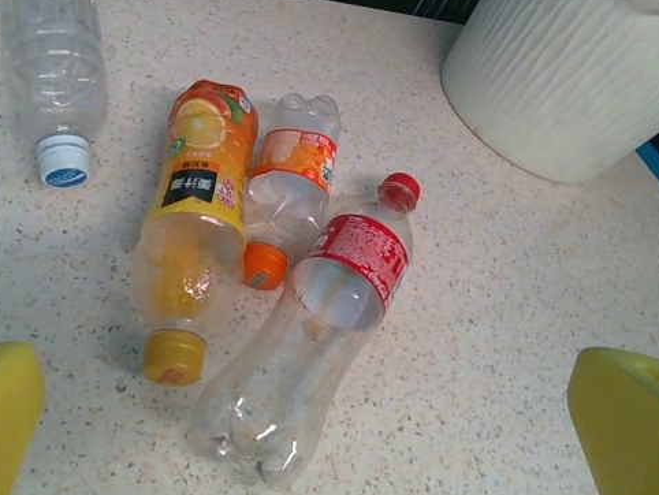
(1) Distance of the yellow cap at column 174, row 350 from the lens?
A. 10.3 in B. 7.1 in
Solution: A
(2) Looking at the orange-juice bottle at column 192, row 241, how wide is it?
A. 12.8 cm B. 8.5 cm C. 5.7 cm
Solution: C
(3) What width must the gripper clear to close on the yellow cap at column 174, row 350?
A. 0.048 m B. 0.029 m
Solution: B
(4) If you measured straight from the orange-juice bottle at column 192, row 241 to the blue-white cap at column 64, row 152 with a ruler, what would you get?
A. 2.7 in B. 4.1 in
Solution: B
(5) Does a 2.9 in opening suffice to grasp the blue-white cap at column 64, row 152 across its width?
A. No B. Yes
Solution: B
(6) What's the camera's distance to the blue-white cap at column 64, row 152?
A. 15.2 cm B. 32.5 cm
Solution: B
